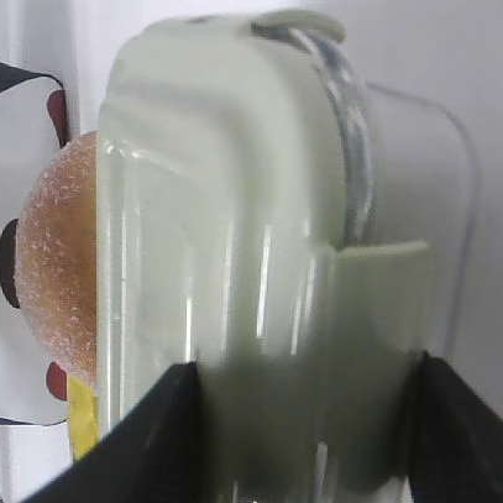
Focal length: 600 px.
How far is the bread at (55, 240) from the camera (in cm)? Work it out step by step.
True span ~ 8.2 cm
Endpoints: (55, 157), (55, 361)
Apparent span = 361 - 157 = 204 px
Depth = focal length * true span / apparent span = 600 * 8.2 / 204 = 24.1 cm
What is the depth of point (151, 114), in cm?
12.1
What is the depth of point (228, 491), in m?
0.111
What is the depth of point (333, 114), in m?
0.092
